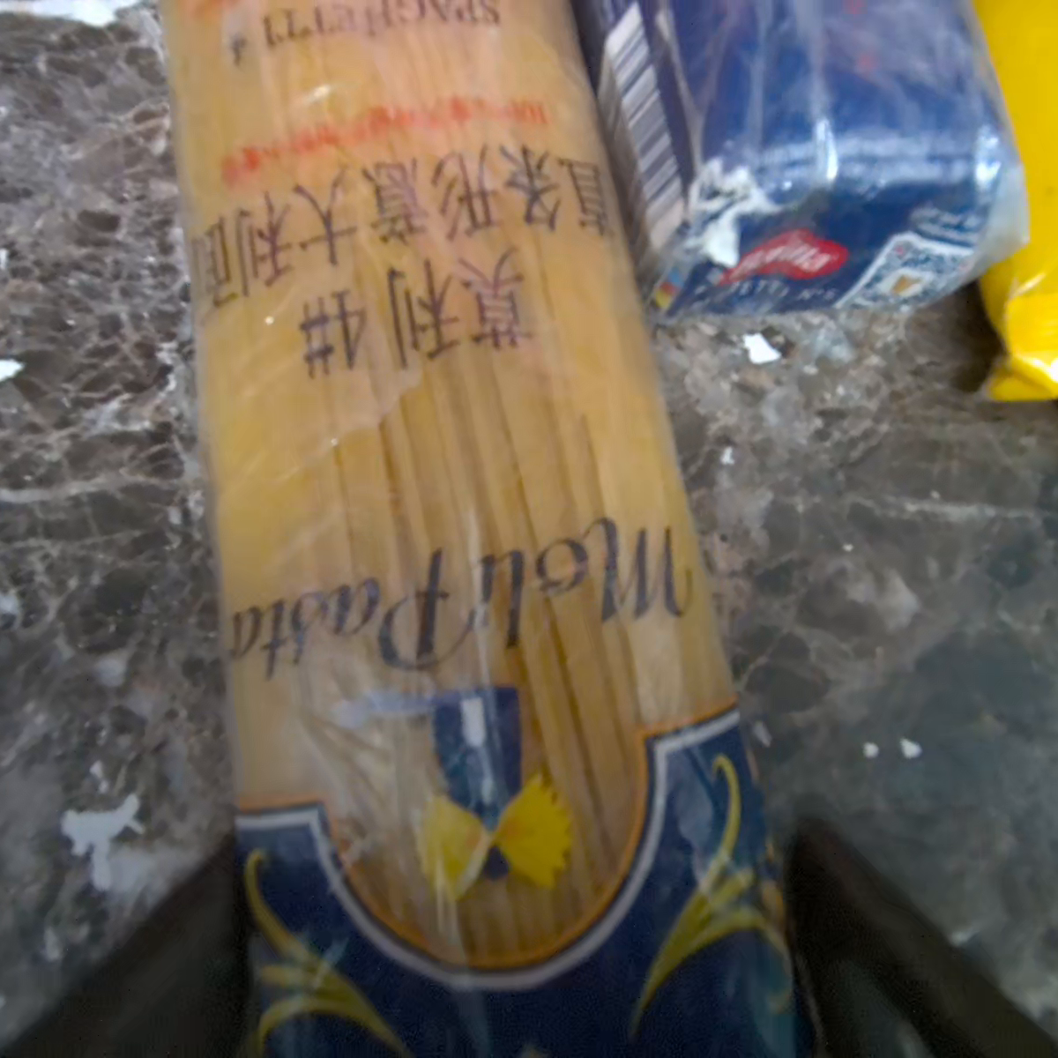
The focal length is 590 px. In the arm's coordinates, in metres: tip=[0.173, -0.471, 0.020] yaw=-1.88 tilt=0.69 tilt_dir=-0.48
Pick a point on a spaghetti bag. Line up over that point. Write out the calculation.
Spaghetti bag: pixel (510, 883)
Spot straight below the gripper: (522, 854)
Gap right in the image ≈ -0.005 m
Gap up in the image ≈ 0.006 m, after correcting for the viewing angle (in raw pixels, the point is below the landing spot)
Image right, in the arm's axes = (cos(yaw), sin(yaw)) = (cos(-1.88), sin(-1.88)) = (-0.304, -0.953)
Image up, in the arm's axes = (-sin(yaw), cos(yaw)) = (0.953, -0.304)
Move = gap right × image right + gap up × image up = -0.005 × (-0.304, -0.953) + 0.006 × (0.953, -0.304) = (0.007, 0.003) m
New position = tip + move = (0.173, -0.471) + (0.007, 0.003) = (0.180, -0.468) m
Distance to move = √(0.007² + 0.003²) = 0.008 m
Lined up before the move (within 0.02 m)? 0.008 < 0.02, so yes
